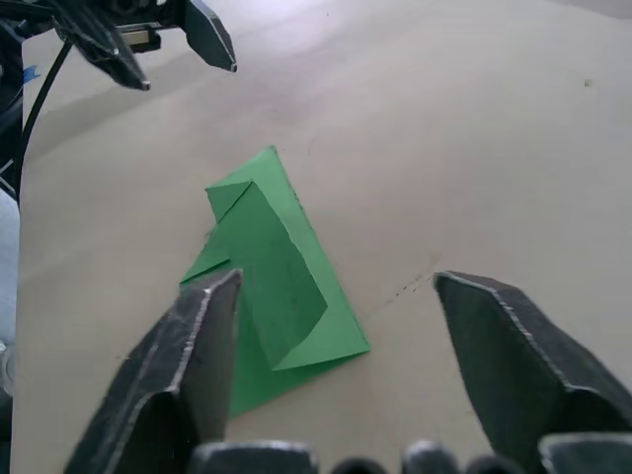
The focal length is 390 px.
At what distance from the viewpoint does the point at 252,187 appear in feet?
0.688

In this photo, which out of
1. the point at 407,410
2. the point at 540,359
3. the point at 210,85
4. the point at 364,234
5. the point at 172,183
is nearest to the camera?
the point at 540,359

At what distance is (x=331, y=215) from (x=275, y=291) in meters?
0.051

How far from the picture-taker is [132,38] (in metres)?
0.226

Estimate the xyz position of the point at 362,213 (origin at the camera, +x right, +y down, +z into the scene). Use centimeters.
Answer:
(2.4, -1.0, 19.6)

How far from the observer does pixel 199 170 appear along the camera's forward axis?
255 millimetres

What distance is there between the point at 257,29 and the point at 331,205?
9.74 inches

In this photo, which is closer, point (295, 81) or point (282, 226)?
point (282, 226)

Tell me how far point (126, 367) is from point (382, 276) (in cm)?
12.4

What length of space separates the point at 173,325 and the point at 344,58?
0.276 metres

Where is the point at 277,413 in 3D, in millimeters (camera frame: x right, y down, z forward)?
(-15, 68, 146)

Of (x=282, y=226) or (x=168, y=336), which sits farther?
(x=282, y=226)

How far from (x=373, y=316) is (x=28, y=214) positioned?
0.842 ft

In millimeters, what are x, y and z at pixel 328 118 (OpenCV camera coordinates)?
(8, -76, 253)

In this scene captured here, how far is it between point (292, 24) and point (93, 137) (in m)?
0.202

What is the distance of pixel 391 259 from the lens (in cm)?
17.5

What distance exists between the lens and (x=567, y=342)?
0.067 metres

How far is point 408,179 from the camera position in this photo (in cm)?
20.1

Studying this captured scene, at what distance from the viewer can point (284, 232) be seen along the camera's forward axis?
0.628 ft

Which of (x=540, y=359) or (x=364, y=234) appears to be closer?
(x=540, y=359)

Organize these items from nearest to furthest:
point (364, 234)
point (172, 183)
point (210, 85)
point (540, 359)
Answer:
point (540, 359) < point (364, 234) < point (172, 183) < point (210, 85)

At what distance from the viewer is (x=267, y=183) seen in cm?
21.1

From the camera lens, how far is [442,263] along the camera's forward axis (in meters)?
0.167
